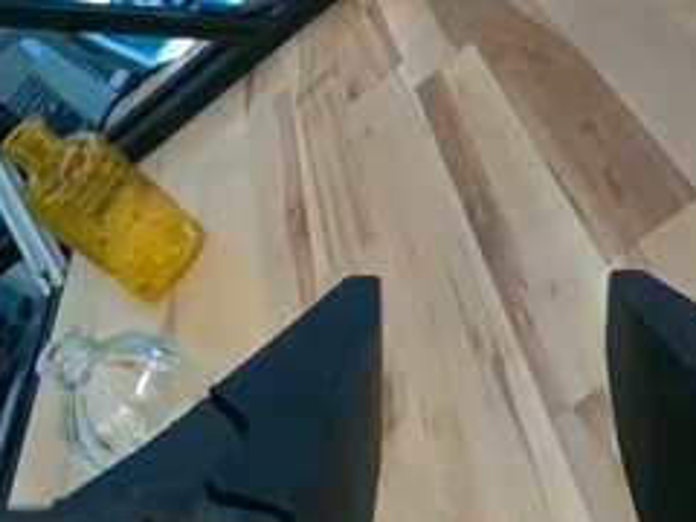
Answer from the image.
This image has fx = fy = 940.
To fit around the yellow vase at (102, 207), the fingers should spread 6 centimeters.
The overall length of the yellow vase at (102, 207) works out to 13 centimeters.
